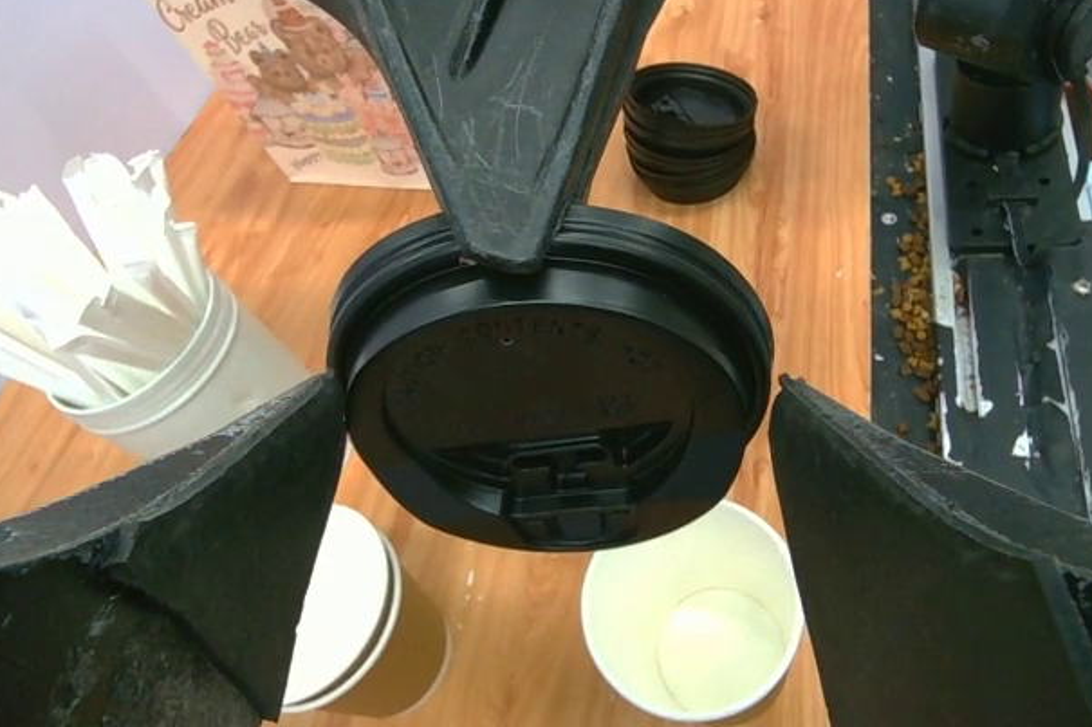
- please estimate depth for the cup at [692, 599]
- 38.5 cm
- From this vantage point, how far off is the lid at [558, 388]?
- 13.8 cm
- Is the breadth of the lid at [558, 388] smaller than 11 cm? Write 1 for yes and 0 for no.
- 1
